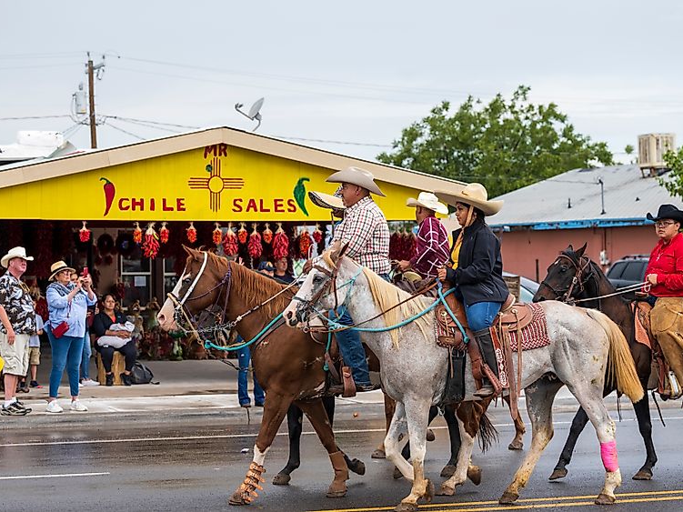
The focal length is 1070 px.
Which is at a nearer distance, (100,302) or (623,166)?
(100,302)

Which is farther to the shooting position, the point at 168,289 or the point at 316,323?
the point at 168,289

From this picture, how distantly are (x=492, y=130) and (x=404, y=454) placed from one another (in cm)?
5207

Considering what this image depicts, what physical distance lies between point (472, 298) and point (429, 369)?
2.34 feet

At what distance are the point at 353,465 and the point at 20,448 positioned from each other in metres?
4.50

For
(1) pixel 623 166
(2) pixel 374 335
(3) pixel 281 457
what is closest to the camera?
(2) pixel 374 335

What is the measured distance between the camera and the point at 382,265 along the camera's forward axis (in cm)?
1004

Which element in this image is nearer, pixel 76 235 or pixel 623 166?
pixel 76 235

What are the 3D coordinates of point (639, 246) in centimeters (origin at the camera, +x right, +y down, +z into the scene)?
(1099, -33, 3949)

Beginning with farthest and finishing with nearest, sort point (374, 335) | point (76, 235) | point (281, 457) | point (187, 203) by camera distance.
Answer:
1. point (76, 235)
2. point (187, 203)
3. point (281, 457)
4. point (374, 335)

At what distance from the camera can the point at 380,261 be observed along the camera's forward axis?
32.9 ft

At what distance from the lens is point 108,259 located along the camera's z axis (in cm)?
2386

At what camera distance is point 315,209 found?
1880 cm

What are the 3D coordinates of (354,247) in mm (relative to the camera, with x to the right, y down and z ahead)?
(114, -73, 9632)

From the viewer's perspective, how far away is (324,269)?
8.79 m

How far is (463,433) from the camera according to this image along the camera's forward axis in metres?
9.91

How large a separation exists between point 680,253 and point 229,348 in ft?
14.7

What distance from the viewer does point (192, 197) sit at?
18.2m

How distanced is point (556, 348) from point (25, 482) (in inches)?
201

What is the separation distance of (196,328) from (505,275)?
1370 centimetres

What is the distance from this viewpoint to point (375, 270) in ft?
32.7

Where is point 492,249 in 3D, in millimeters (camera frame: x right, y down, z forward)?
(1296, -55, 9210)

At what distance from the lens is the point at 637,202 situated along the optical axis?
135ft
